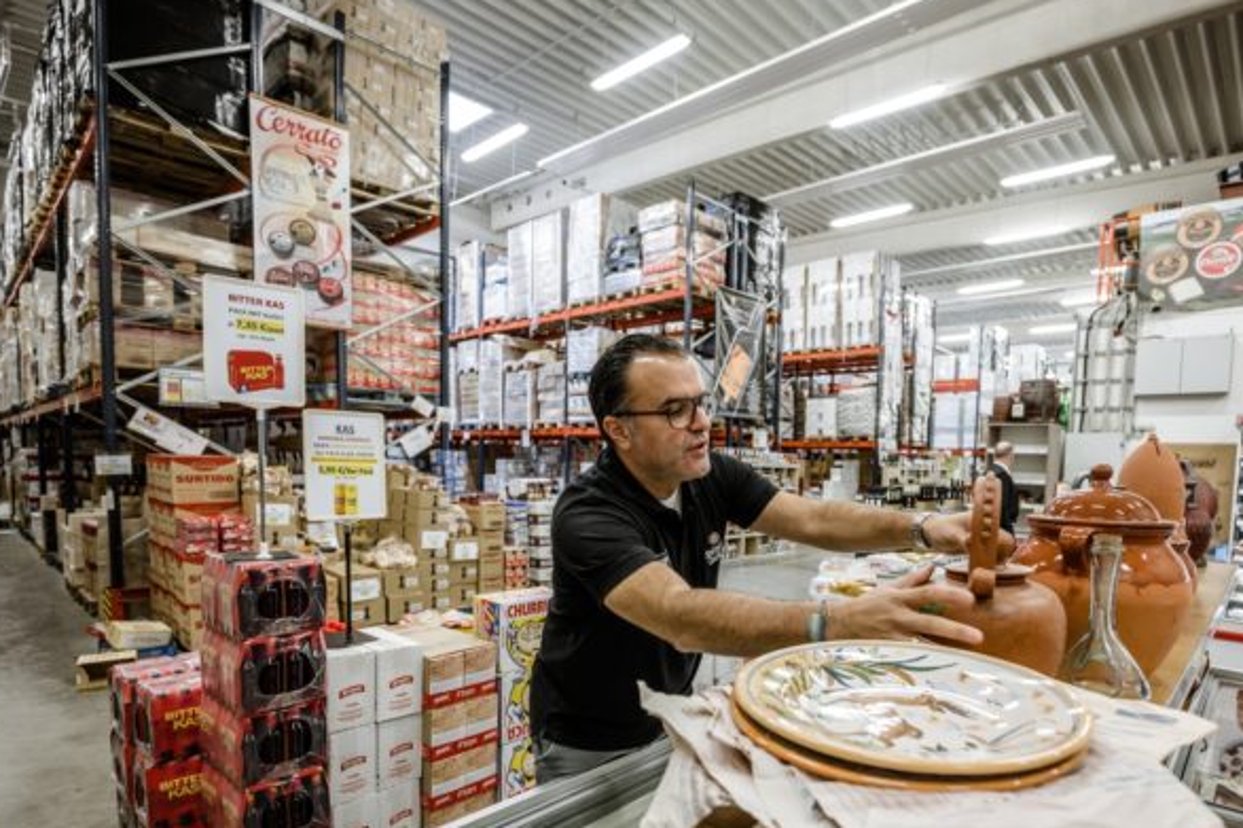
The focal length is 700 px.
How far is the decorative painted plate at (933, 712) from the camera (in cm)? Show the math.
Edge pixels: (739, 714), (1092, 714)
Real span: about 31.4 cm
Span in the image = 1092 - 739 = 353 px
Distance from the camera = focal length * real span / span in the image = 700 * 31.4 / 353 = 62.3 cm
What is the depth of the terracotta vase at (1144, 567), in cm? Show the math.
Edge pixels: (1029, 517), (1175, 644)
Real span: about 30.1 cm
Span in the image = sqrt((1175 - 1029)^2 + (644 - 517)^2) = 194 px
Distance from the camera = focal length * real span / span in the image = 700 * 30.1 / 194 = 108.6 cm
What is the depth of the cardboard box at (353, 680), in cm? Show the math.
Edge pixels: (348, 644), (348, 729)
Real span: about 28.5 cm
Span in the image = 729 - 644 = 85 px
Distance from the camera = focal length * real span / span in the image = 700 * 28.5 / 85 = 234.7 cm
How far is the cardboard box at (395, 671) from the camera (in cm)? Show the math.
Edge pixels: (387, 631), (387, 720)
Real span: about 31.5 cm
Span in the image = 720 - 631 = 89 px
Distance from the camera = focal length * real span / span in the image = 700 * 31.5 / 89 = 247.8 cm
